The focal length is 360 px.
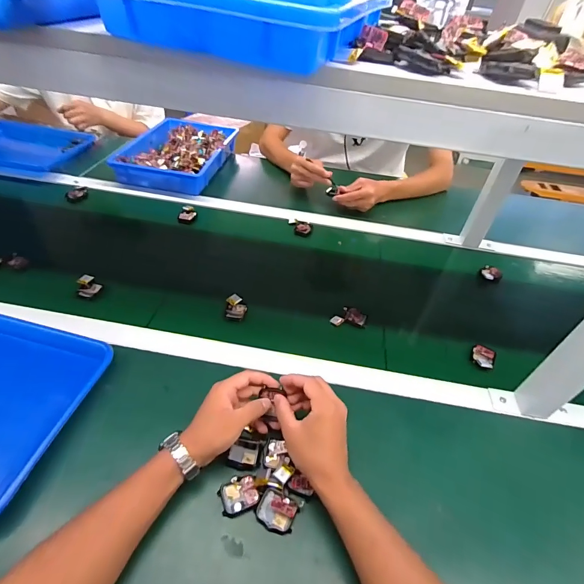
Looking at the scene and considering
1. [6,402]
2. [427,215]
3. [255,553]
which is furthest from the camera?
[427,215]

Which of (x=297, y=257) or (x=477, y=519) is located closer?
(x=477, y=519)

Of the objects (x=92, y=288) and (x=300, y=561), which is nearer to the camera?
(x=300, y=561)

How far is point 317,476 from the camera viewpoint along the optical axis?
0.395 m

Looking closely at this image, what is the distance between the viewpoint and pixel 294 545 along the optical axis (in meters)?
0.407

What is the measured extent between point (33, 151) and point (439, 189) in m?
1.166

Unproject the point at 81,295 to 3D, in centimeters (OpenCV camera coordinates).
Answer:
(-37.2, 0.4, 63.6)

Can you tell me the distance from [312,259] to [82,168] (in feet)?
2.148

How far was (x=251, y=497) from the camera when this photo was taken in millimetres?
433

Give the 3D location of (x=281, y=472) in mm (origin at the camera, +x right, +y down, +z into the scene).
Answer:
(-13, 221, 446)

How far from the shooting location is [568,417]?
54.9cm

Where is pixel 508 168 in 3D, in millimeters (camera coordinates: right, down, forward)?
(436, -251, 713)

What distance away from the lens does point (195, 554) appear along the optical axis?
15.71 inches

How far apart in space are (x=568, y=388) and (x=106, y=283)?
74.9cm

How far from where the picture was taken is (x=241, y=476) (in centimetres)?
44.6

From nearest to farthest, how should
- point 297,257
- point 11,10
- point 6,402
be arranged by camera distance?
point 11,10
point 6,402
point 297,257

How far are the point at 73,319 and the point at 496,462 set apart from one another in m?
0.901

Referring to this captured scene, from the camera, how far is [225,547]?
40.3cm

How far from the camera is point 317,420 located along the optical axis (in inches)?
16.27

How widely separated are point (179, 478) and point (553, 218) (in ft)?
3.751

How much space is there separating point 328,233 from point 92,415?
0.591 meters

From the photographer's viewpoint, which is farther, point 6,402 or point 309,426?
point 6,402

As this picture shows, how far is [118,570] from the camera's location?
0.368 m
